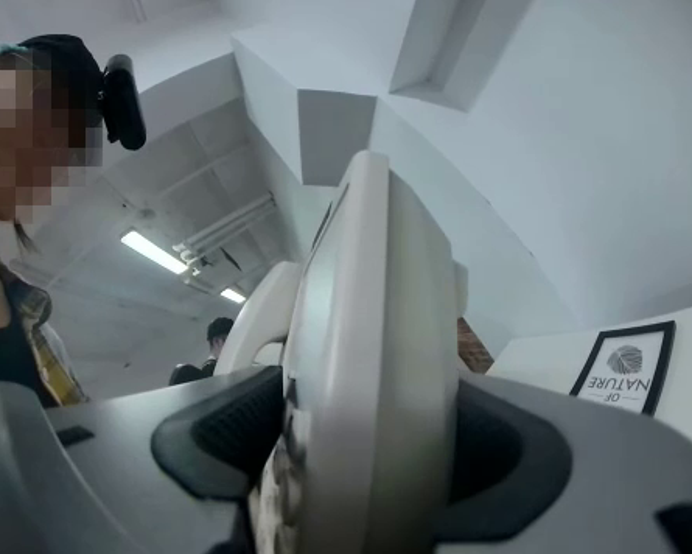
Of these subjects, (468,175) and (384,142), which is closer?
(468,175)

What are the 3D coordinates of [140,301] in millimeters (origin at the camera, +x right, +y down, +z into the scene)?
(-3366, 459, 3183)

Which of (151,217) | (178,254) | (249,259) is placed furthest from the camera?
(249,259)

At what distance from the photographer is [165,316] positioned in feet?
13.451

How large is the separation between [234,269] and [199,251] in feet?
4.313

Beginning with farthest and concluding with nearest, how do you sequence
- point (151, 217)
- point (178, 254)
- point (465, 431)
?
point (178, 254) → point (151, 217) → point (465, 431)

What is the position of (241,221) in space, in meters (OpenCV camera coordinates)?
(-1.231, -0.637, 2.598)

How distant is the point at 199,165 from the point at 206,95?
154.6cm

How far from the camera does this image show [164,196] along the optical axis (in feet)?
6.392

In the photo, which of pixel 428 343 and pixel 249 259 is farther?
pixel 249 259

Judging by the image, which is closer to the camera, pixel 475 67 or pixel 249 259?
pixel 475 67

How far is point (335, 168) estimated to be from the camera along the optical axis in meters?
0.732

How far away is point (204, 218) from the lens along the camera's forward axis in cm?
259.1

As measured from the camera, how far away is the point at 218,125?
66.40 inches

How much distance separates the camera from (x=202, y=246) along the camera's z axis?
2461 mm

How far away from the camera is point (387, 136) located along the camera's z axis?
1.748 ft

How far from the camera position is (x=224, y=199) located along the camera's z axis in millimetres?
2540

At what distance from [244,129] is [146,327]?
171.50 inches

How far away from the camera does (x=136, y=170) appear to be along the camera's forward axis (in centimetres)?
152.6

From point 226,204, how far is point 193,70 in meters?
2.235

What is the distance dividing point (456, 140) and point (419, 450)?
57.6 cm

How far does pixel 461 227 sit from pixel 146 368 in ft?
19.218

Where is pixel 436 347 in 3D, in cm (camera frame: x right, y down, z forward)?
(2.9, 2.3, 7.3)
